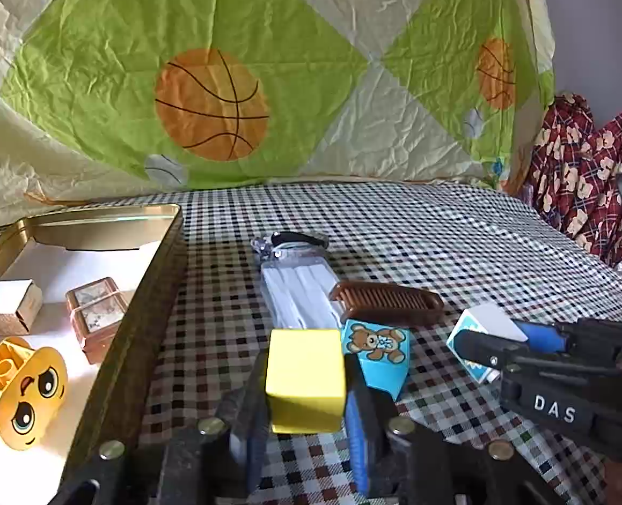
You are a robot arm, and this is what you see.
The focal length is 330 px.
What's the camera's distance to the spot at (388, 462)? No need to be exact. 0.06 m from the camera.
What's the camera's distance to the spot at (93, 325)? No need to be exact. 0.17 m from the camera.
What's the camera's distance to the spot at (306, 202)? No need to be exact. 0.44 m from the camera.
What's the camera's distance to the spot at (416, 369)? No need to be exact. 0.19 m from the camera.
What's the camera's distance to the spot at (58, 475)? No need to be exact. 0.09 m from the camera.
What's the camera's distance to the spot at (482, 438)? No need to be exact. 0.14 m from the camera.
